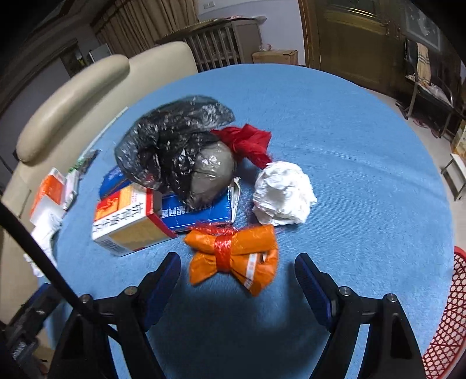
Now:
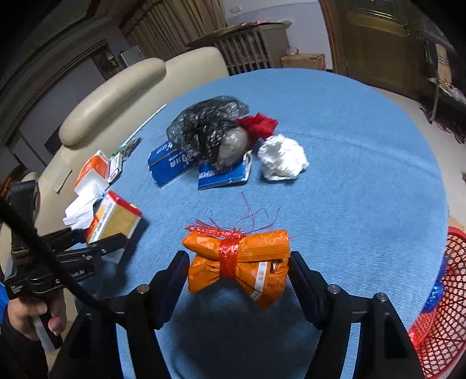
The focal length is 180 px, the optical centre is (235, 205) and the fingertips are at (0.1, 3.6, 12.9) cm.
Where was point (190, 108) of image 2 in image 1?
[146, 116]
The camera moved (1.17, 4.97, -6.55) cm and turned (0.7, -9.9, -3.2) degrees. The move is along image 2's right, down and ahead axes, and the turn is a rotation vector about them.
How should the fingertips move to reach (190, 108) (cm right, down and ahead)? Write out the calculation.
Match in image 1: (146, 116)
Lens distortion: too large to triangulate
Depth by eye ≈ 21.6 cm
Right of the camera ≈ -6.3 cm
Down from the camera ≈ -13.3 cm
Offset = (right, down, depth) − fingertips = (-6.3, -13.3, 21.6) − (0.1, 3.6, 12.9) = (-6.4, -16.9, 8.7) cm
Between the fingers? no
